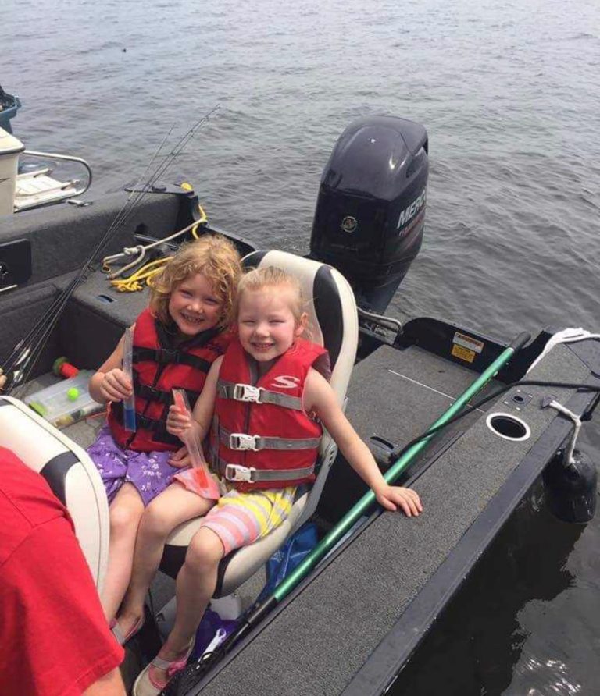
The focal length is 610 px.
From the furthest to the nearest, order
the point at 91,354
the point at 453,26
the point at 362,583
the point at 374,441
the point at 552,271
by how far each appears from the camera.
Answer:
the point at 453,26, the point at 552,271, the point at 91,354, the point at 374,441, the point at 362,583

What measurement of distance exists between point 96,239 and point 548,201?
590cm

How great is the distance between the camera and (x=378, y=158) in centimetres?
307

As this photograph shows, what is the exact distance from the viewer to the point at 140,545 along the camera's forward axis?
1787 mm

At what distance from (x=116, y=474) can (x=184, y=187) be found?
7.71 feet

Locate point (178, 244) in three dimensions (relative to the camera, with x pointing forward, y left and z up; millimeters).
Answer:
(3816, 765, 652)

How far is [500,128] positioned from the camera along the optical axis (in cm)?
958

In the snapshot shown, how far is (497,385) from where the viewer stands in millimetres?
3037

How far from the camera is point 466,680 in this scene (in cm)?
247

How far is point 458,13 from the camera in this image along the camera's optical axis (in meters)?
18.3

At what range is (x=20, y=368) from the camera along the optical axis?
2.90m

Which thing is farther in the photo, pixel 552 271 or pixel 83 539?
pixel 552 271

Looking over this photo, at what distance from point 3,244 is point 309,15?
17.6 m

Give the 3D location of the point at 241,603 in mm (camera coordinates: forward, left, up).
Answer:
(2131, 207, -900)

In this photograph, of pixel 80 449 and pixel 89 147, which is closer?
pixel 80 449

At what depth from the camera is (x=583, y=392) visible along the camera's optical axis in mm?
2391

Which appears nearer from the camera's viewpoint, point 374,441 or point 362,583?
point 362,583

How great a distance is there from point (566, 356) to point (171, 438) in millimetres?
1711

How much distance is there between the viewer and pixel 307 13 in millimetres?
18141

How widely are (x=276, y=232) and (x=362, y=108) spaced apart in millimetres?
4665

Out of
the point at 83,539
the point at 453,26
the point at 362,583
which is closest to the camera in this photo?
the point at 83,539

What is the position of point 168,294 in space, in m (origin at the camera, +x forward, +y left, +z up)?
(2.06, 0.45, 0.18)

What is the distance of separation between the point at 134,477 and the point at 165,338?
1.55ft
